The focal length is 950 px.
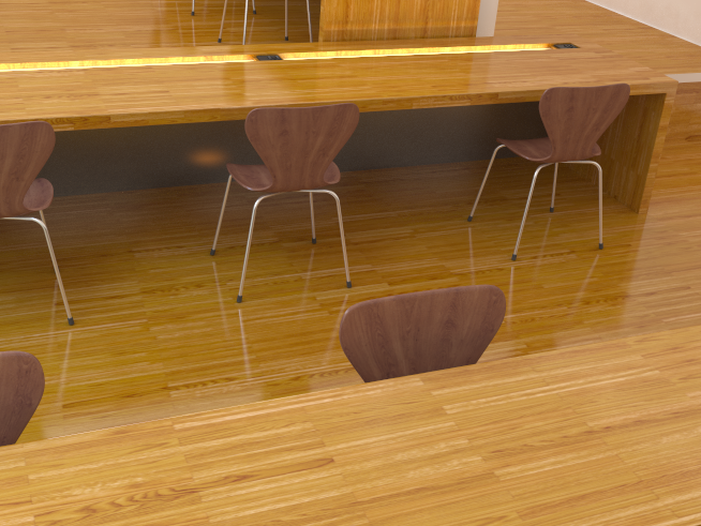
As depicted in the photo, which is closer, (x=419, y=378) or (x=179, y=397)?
(x=419, y=378)

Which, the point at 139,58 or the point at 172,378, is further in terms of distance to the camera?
the point at 139,58

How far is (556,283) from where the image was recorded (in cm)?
357

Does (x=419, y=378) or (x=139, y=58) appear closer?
(x=419, y=378)

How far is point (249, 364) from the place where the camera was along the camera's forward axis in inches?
116

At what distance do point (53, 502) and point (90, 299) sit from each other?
1779 mm

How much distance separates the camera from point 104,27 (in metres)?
4.90

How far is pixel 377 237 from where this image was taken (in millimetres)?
3802

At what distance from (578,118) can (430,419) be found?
2.05 m

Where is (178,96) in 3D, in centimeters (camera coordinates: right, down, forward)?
(-60, -58, 329)

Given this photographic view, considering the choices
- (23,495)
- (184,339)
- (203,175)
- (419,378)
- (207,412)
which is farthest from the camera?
(203,175)

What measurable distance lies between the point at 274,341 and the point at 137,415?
558 millimetres

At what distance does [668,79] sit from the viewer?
395 cm

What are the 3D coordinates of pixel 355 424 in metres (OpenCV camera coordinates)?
(0.01, 0.29, 1.74)

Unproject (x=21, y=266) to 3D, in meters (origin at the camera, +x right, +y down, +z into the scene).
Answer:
(-1.17, 0.01, 3.38)

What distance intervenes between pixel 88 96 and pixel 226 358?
103cm

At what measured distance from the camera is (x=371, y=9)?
162 inches

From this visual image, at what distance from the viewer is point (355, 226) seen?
3874 millimetres

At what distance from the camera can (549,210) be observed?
4166mm

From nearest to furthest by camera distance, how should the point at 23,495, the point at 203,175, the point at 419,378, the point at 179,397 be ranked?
the point at 23,495 → the point at 419,378 → the point at 179,397 → the point at 203,175

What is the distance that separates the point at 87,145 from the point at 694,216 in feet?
8.65

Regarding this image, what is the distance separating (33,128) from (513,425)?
169 centimetres

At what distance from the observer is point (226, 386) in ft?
9.30
